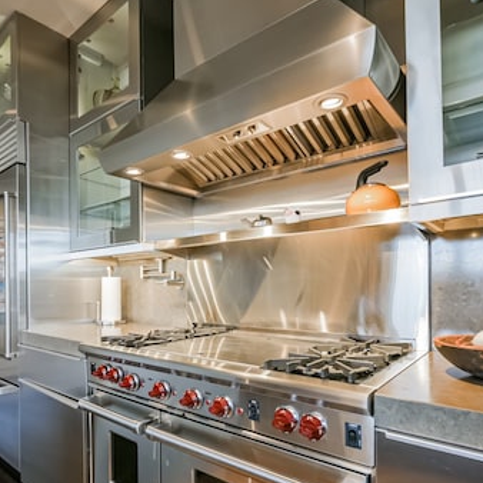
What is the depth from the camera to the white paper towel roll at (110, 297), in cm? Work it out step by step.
Edges: (110, 275), (110, 325)
Physical size across the view ≈ 32.5 cm
Size in pixels = 325 − 275 = 50 px
Focal length ≈ 370 px
Depth = focal length × physical size / size in pixels = 370 × 32.5 / 50 = 240.5 cm
